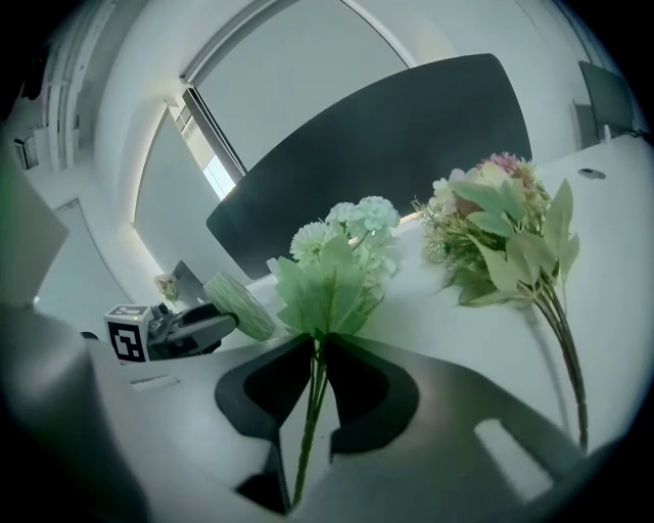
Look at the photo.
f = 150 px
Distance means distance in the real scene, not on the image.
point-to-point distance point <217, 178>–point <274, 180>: 523 millimetres
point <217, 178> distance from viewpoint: 565 millimetres
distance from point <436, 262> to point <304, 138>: 278 millimetres
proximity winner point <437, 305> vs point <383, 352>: Point <383, 352>
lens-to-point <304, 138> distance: 224 millimetres
